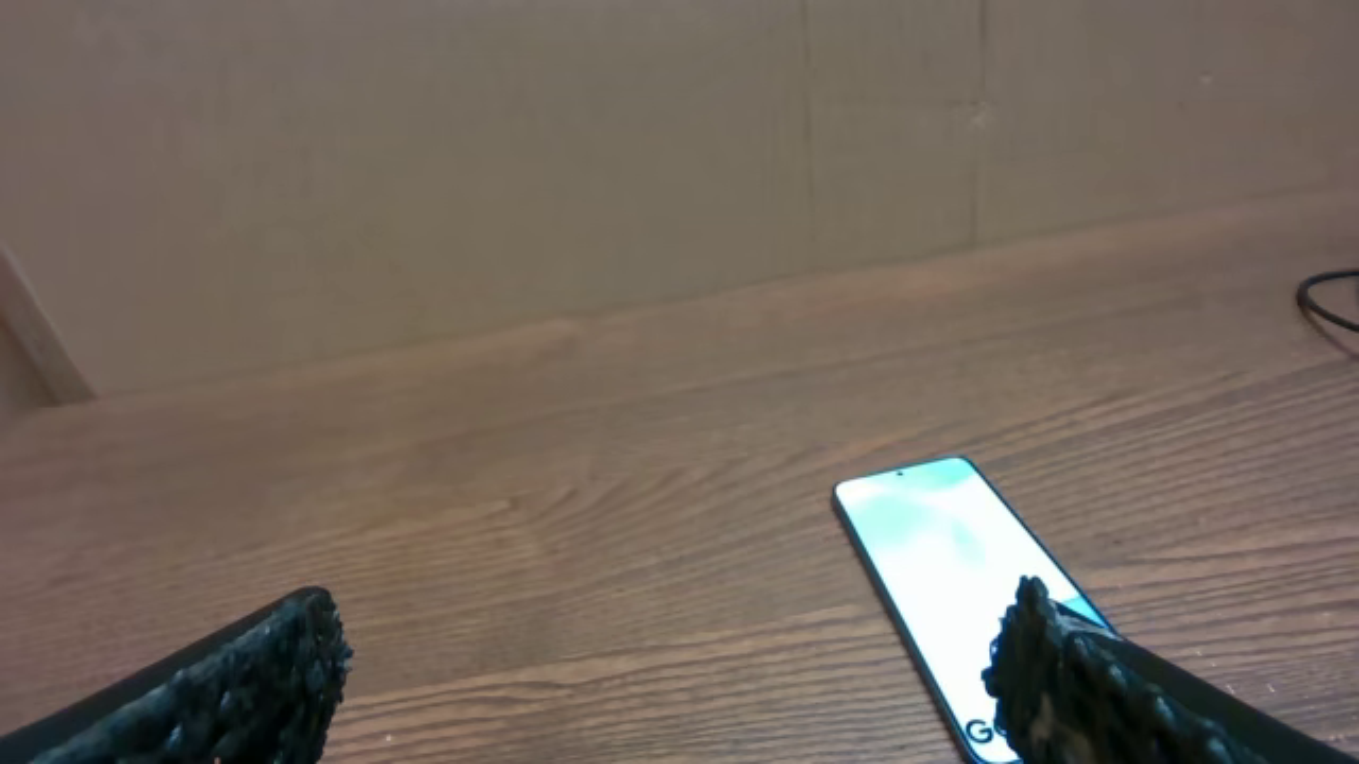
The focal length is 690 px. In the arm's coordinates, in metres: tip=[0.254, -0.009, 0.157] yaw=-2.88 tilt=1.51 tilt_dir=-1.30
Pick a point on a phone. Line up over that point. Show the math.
Phone: at (945, 542)
Spot straight below the gripper: below the image
Error right in the image: about 0.101 m
Error up in the image: about 0.174 m
Image right, in the arm's axes = (cos(yaw), sin(yaw)) = (cos(-2.88), sin(-2.88)) = (-0.966, -0.259)
Image up, in the arm's axes = (-sin(yaw), cos(yaw)) = (0.259, -0.966)
Move = error right * image right + error up * image up = 0.101 * (-0.966, -0.259) + 0.174 * (0.259, -0.966) = (-0.053, -0.194) m
Goal = tip + move = (0.254, -0.009) + (-0.053, -0.194) = (0.201, -0.203) m
Distance to move = sqrt((-0.053)^2 + (-0.194)^2) = 0.201 m
Already lined up (within 0.02 m)? 0.201 >= 0.02, so no
